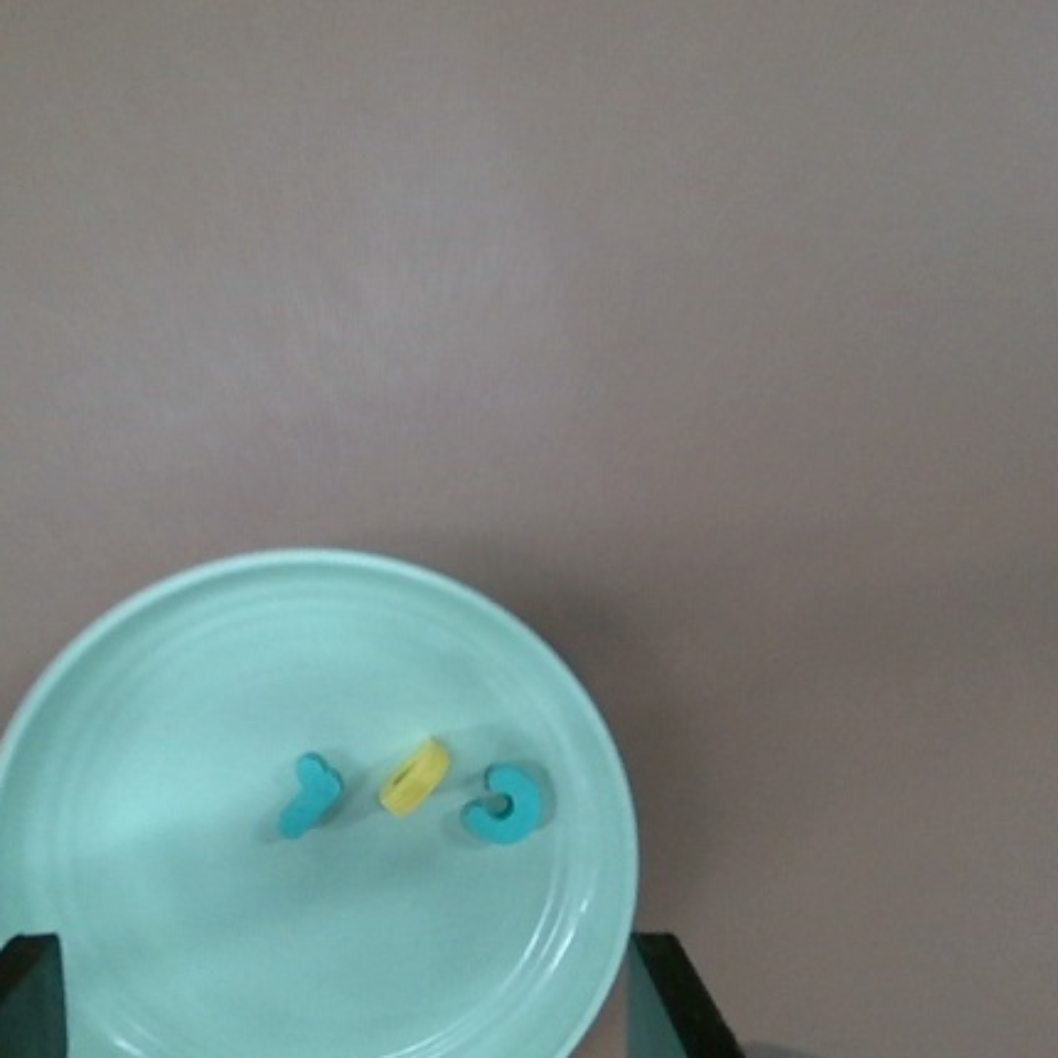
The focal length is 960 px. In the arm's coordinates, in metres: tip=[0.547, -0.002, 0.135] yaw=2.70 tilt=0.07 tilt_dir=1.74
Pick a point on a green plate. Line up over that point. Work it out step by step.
Green plate: at (333, 1000)
Spot straight below the gripper: (358, 730)
Offset right in the picture ≈ -0.011 m
Offset up in the picture ≈ -0.088 m
Picture right, in the arm's axes = (cos(yaw), sin(yaw)) = (cos(2.70), sin(2.70)) = (-0.904, 0.427)
Picture up, in the arm's axes = (-sin(yaw), cos(yaw)) = (-0.427, -0.904)
Move = offset right × picture right + offset up × picture up = -0.011 × (-0.904, 0.427) + (-0.088) × (-0.427, -0.904) = (0.048, 0.075) m
Goal = tip + move = (0.547, -0.002) + (0.048, 0.075) = (0.595, 0.073) m
Length of the move = √(0.048² + 0.075²) = 0.089 m
Lined up to begin with (within 0.02 m)? 0.089 ≥ 0.02, so no
